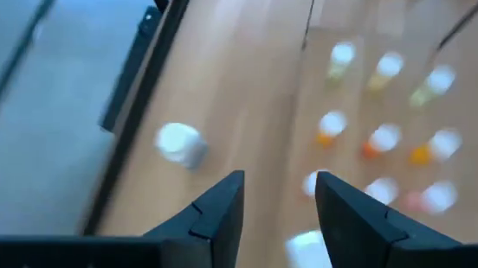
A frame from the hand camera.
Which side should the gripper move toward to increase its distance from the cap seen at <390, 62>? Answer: left
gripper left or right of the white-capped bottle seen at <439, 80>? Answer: left
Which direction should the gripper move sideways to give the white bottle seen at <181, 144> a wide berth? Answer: right
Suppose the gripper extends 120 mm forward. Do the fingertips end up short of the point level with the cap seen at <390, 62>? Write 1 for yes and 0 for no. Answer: 1
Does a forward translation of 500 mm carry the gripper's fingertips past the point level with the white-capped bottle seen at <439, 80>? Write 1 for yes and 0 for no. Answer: 1
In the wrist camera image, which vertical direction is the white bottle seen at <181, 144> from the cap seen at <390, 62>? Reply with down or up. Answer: down
